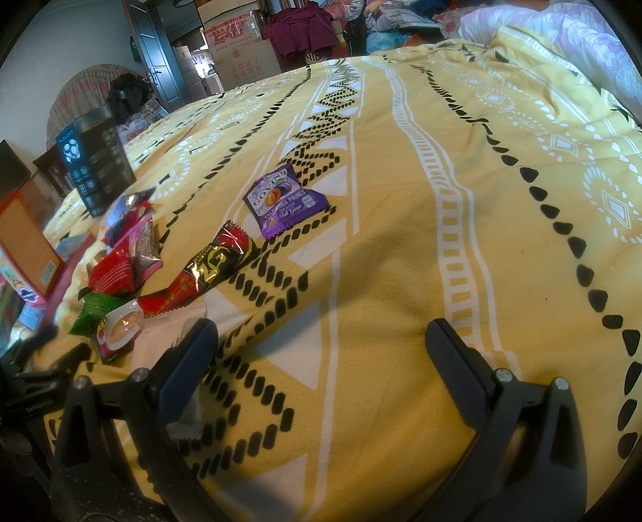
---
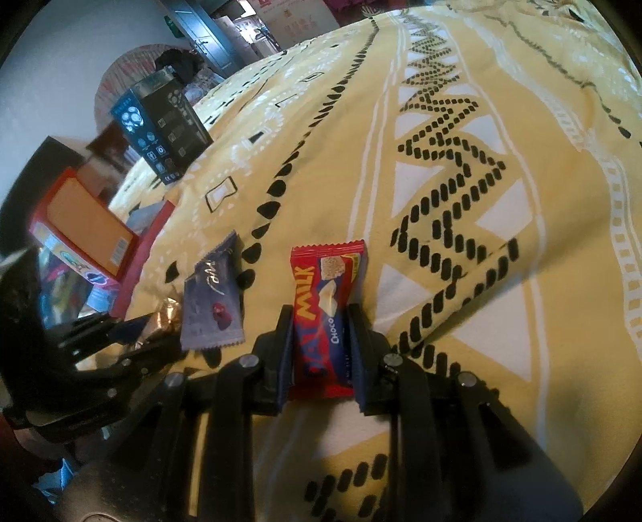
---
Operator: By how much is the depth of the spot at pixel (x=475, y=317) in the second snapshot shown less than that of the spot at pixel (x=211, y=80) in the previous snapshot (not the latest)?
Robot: 381.9cm
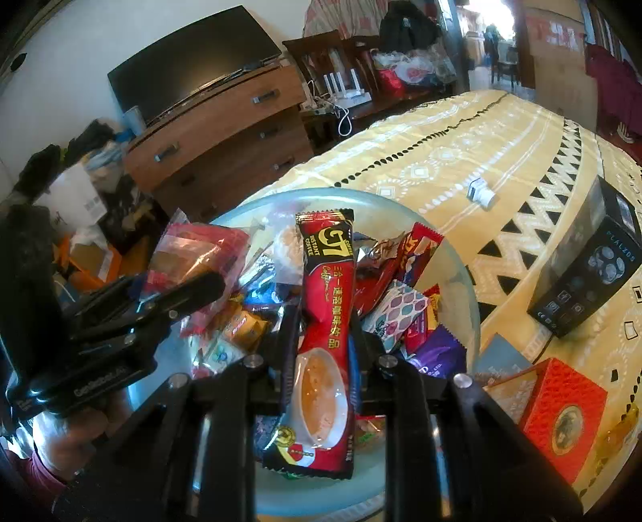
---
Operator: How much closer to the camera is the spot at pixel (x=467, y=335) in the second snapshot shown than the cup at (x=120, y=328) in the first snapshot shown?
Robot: 4.5cm
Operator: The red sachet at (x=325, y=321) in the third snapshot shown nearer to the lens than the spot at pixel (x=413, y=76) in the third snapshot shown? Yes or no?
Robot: Yes
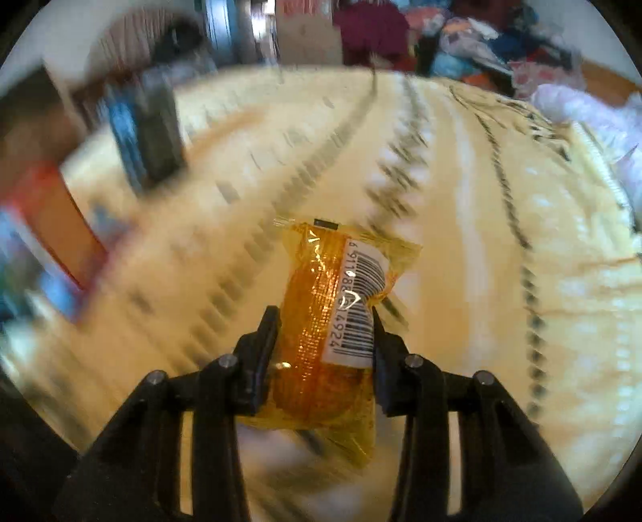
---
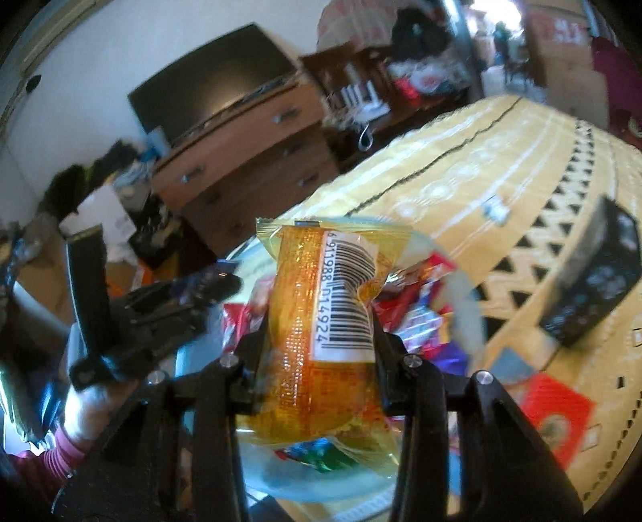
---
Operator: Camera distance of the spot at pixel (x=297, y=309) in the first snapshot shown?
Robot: About 11.3cm
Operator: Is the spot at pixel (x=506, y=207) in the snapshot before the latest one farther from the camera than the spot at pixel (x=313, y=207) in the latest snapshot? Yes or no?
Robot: No
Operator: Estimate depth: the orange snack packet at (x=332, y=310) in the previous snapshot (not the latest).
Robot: About 10.1cm
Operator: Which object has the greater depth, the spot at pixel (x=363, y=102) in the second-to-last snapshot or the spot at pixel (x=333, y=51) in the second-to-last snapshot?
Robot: The spot at pixel (x=333, y=51) in the second-to-last snapshot
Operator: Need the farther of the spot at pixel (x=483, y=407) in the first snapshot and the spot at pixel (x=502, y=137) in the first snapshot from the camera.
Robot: The spot at pixel (x=502, y=137) in the first snapshot
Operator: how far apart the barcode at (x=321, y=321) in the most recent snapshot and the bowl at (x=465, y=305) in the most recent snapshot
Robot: About 18.6cm
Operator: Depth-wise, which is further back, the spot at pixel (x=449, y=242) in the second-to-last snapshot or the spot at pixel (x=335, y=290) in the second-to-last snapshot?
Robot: The spot at pixel (x=449, y=242) in the second-to-last snapshot
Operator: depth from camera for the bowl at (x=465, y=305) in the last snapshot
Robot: About 20.8cm
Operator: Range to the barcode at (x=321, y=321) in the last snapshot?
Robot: About 9.5cm
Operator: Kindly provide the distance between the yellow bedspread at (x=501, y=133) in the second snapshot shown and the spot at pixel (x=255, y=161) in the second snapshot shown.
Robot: About 23.1cm
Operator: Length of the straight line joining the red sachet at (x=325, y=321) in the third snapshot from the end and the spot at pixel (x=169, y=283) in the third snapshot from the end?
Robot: About 10.2cm
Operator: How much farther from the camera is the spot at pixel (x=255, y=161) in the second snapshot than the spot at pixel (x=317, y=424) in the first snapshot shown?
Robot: 17.0cm
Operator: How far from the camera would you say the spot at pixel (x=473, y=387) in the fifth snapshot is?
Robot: About 6.1cm
